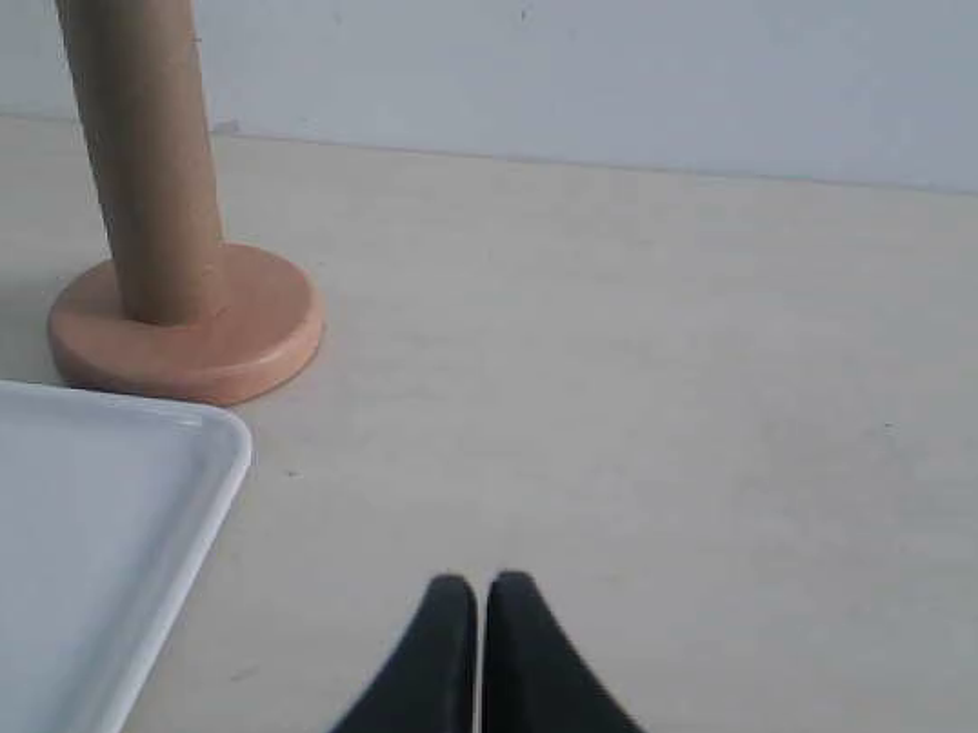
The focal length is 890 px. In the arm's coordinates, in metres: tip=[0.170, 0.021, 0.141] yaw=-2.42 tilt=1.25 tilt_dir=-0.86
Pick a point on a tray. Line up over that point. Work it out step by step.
Tray: at (69, 508)
Spot straight below the gripper: below the image
Offset right in the image ≈ -0.157 m
Offset up in the image ≈ 0.176 m
Image right, in the arm's axes = (cos(yaw), sin(yaw)) = (cos(-2.42), sin(-2.42)) = (-0.751, -0.661)
Image up, in the arm's axes = (-sin(yaw), cos(yaw)) = (0.661, -0.751)
Move = offset right × image right + offset up × image up = -0.157 × (-0.751, -0.661) + 0.176 × (0.661, -0.751) = (0.234, -0.028) m
Goal = tip + move = (0.170, 0.021) + (0.234, -0.028) = (0.404, -0.007) m
Distance to move = √(0.234² + (-0.028)²) = 0.236 m
Lined up already (within 0.02 m)? 0.236 ≥ 0.02, so no
